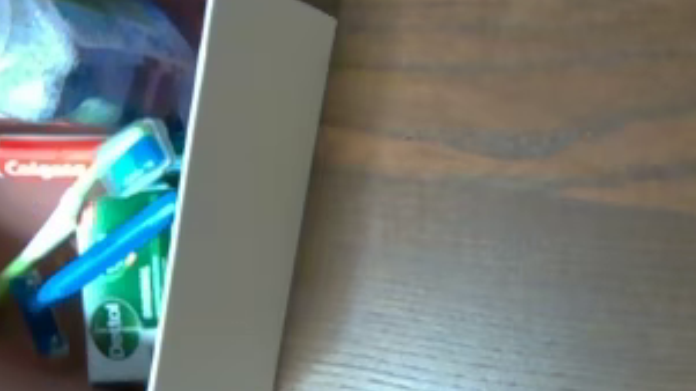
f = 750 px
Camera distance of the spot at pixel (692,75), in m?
0.280 m
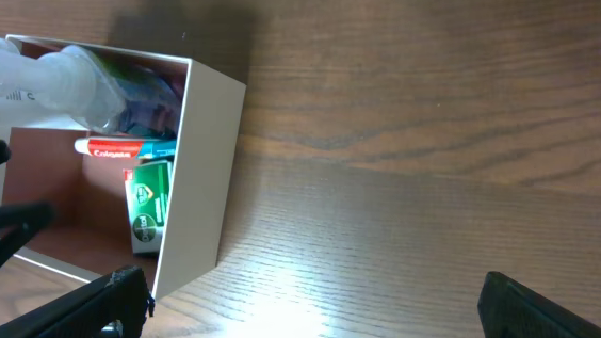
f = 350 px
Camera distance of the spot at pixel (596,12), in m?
0.256 m
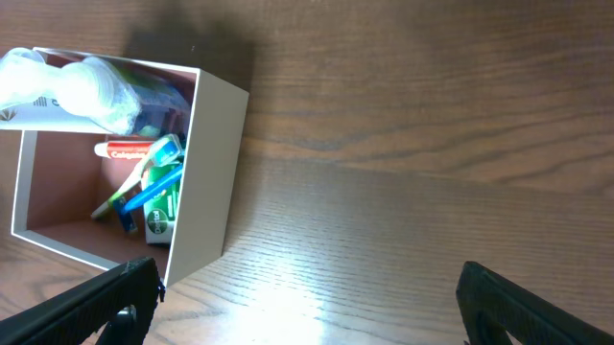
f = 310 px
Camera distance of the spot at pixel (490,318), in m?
0.080 m
